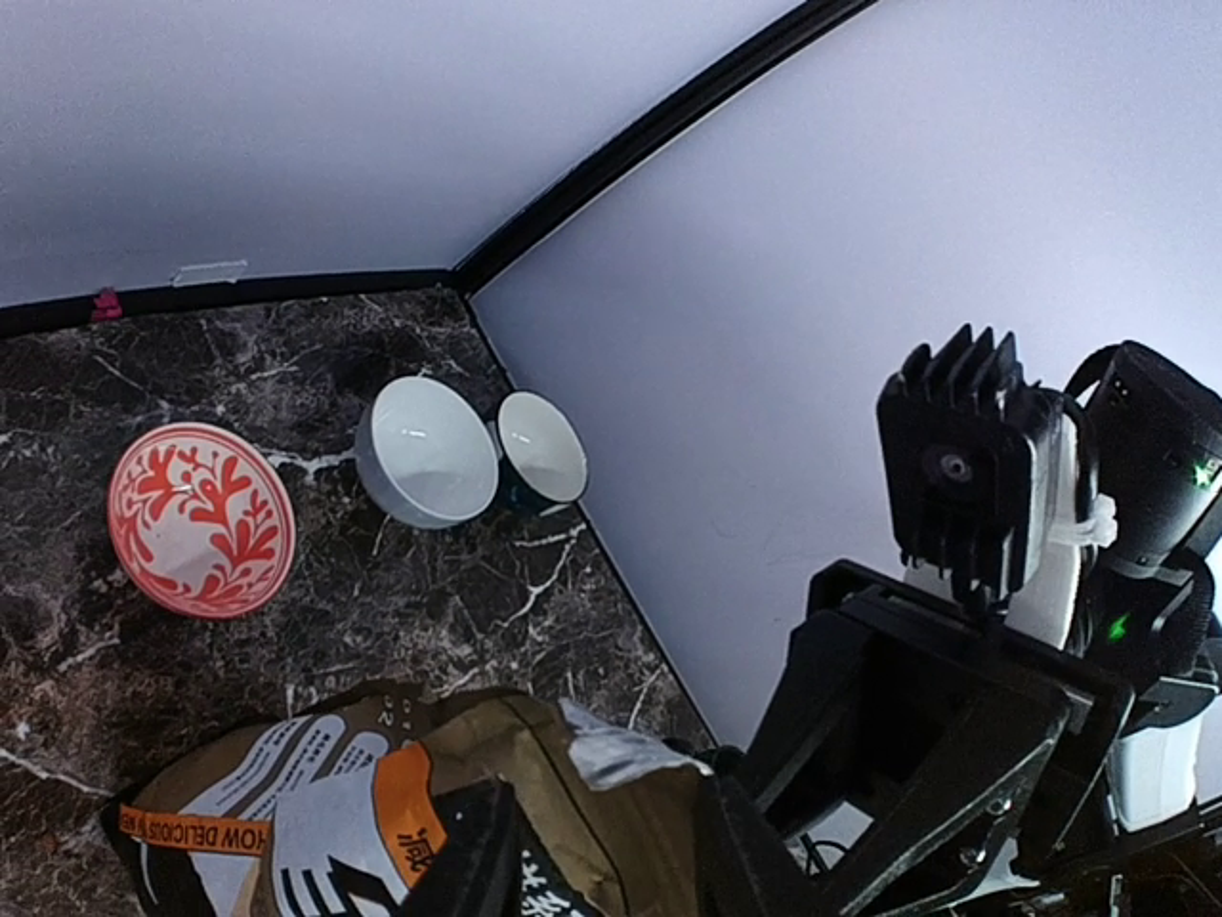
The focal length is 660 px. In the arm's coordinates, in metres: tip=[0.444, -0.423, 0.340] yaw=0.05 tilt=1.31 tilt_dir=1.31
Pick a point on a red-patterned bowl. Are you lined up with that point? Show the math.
Red-patterned bowl: pixel (201, 511)
Where the gripper would land if it went straight down: (244, 845)
Offset right in the image ≈ -0.034 m
Offset up in the image ≈ 0.195 m
Image right, in the arm's axes = (cos(yaw), sin(yaw)) = (cos(0.05), sin(0.05)) = (0.999, 0.050)
Image up, in the arm's axes = (-sin(yaw), cos(yaw)) = (-0.050, 0.999)
Move = offset right × image right + offset up × image up = -0.034 × (0.999, 0.050) + 0.195 × (-0.050, 0.999) = (-0.044, 0.193) m
Target = tip + move = (0.444, -0.423) + (-0.044, 0.193) = (0.400, -0.230) m
Distance to move = √((-0.044)² + 0.193²) = 0.198 m
Lined up (within 0.02 m)? 0.198 ≥ 0.02, so no
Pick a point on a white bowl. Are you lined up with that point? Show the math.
White bowl: pixel (426, 457)
Where the gripper would land if it went straight down: (244, 845)
Offset right in the image ≈ 0.107 m
Offset up in the image ≈ 0.327 m
Image right, in the arm's axes = (cos(yaw), sin(yaw)) = (cos(0.05), sin(0.05)) = (0.999, 0.050)
Image up, in the arm's axes = (-sin(yaw), cos(yaw)) = (-0.050, 0.999)
Move = offset right × image right + offset up × image up = 0.107 × (0.999, 0.050) + 0.327 × (-0.050, 0.999) = (0.091, 0.332) m
Target = tip + move = (0.444, -0.423) + (0.091, 0.332) = (0.535, -0.091) m
Distance to move = √(0.091² + 0.332²) = 0.344 m
Lined up (within 0.02 m)? 0.344 ≥ 0.02, so no
